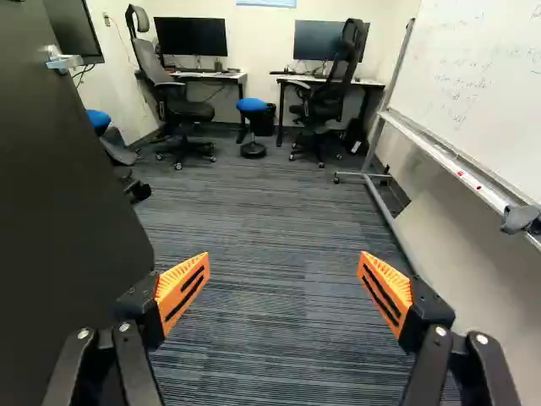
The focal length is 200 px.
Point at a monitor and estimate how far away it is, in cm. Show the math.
Position in the image: (183, 35)
Endpoints: (158, 35), (226, 37)
Size in pixels = √((226 - 158)² + (37 - 35)²) = 68 px
Actual size ≈ 81.0 cm
Distance from the camera = focal length × actual size / size in pixels = 200 × 81.0 / 68 = 238.2 cm
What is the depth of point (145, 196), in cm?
168.9
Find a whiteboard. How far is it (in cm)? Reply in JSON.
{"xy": [468, 84], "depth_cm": 85.4}
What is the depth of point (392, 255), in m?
1.33
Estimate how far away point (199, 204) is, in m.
1.68
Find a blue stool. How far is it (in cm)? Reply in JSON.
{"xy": [252, 109], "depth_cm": 203.9}
